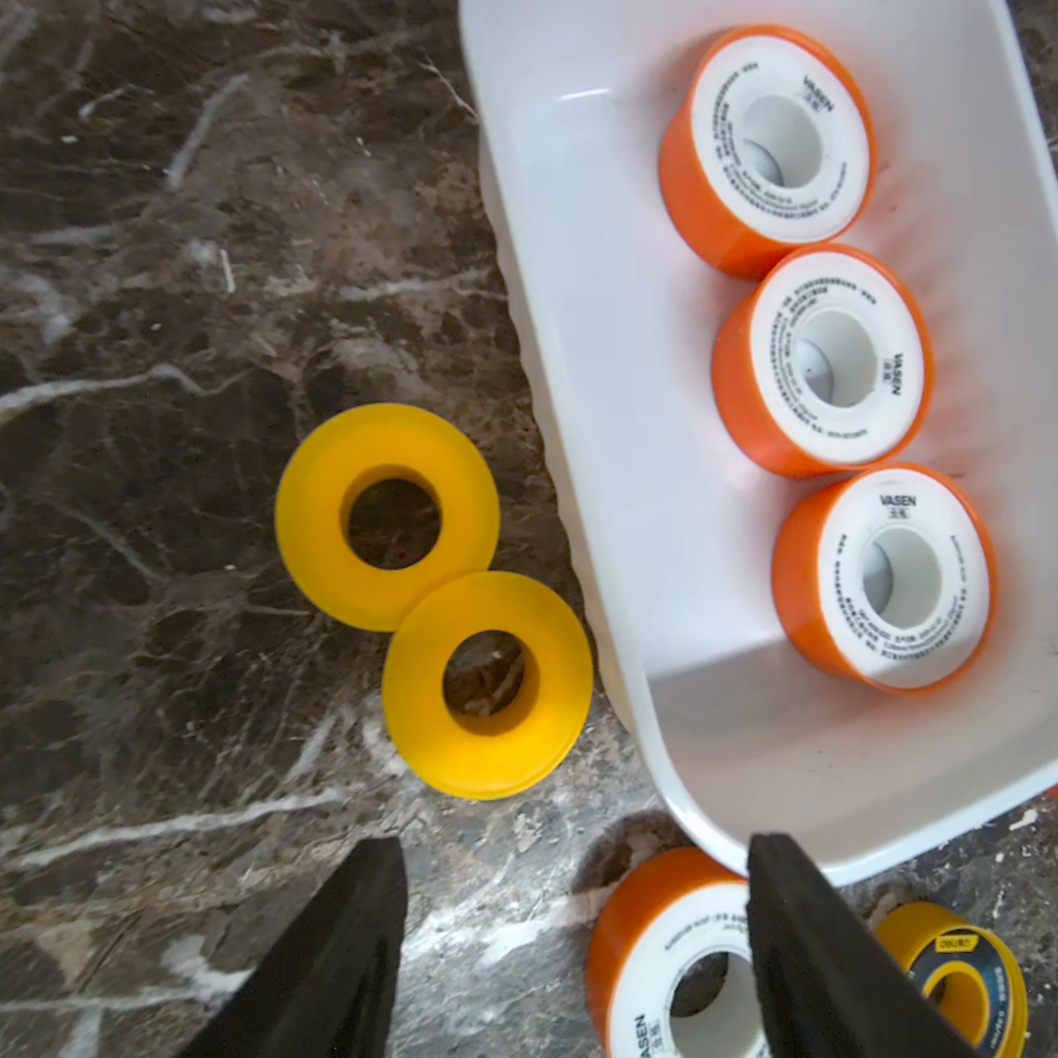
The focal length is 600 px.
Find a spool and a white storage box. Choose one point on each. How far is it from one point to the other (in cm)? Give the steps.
Spool: at (769, 163), depth ~ 21.2 cm
White storage box: at (775, 747), depth ~ 19.6 cm
Gap across the image ~ 18.9 cm
Depth gap = 21.2 - 19.6 = 1.6 cm
Straight-line distance = sqrt(gap across the image**2 + depth gap**2) = sqrt(18.9**2 + 1.6**2) = 19.0 cm
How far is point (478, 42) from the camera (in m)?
0.133
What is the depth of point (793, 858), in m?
0.085
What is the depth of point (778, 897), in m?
0.081
